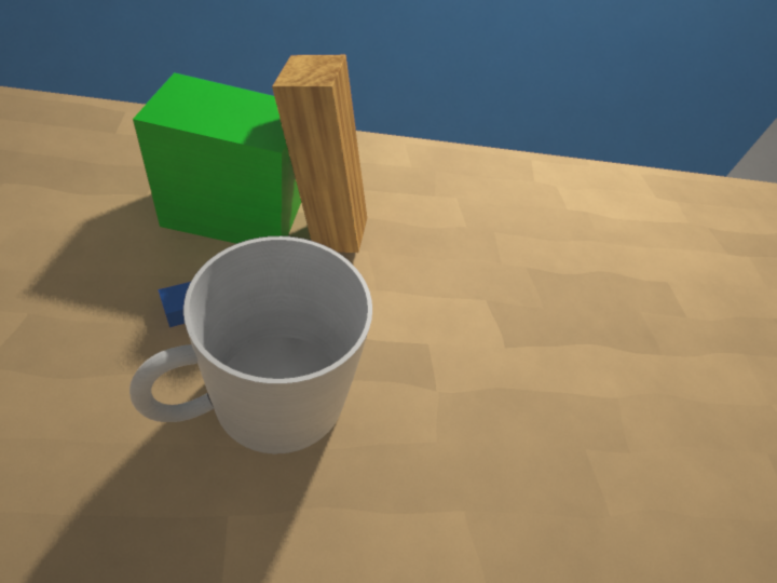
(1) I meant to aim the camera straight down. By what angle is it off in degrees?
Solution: 40
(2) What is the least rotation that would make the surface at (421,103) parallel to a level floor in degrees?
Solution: 90
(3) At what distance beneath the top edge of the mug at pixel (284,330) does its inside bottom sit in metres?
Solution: 0.093
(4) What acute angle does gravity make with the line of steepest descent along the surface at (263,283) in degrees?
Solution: 3
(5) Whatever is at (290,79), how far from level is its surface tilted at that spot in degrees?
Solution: 14
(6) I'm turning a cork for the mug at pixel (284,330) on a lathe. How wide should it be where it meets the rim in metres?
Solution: 0.089
